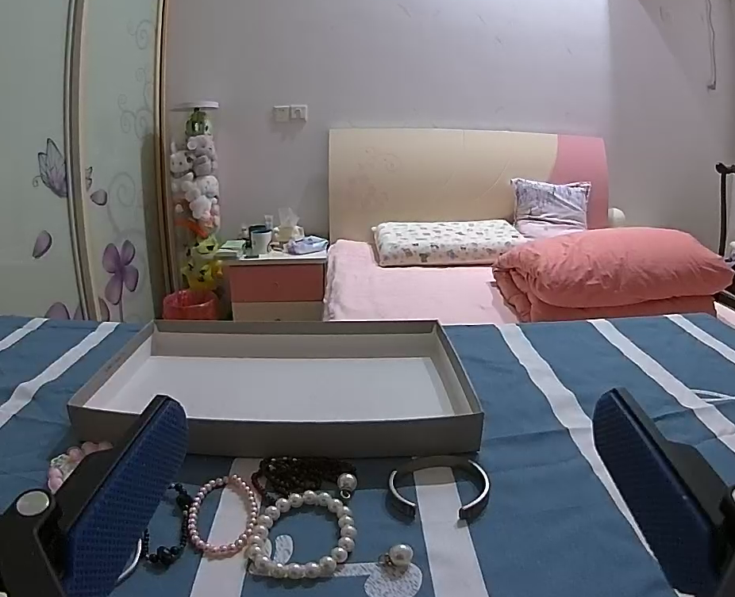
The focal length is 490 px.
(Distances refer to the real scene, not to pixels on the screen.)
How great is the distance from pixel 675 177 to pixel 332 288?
2183 mm

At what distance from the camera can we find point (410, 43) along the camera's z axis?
7.280 feet

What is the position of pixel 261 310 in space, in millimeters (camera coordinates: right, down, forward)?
(-485, 58, 2217)

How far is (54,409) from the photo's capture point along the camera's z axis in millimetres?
385

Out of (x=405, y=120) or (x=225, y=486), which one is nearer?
(x=225, y=486)

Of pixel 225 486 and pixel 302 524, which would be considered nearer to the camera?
pixel 302 524

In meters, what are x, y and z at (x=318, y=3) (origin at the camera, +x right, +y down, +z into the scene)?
(-0.264, -1.474, 2.140)

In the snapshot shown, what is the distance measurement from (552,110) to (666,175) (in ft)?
2.779

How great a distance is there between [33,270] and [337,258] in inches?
49.63

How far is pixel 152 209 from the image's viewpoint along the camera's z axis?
2262 mm

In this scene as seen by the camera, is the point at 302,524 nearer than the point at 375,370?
Yes

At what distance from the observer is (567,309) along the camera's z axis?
1310 mm

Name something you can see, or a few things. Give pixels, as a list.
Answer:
- bracelets (305, 534)

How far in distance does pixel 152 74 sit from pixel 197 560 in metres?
2.450

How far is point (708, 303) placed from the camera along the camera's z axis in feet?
4.202

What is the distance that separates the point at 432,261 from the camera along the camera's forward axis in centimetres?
201.7

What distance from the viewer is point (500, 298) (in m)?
1.656

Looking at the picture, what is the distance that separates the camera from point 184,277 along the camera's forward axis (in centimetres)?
230.8
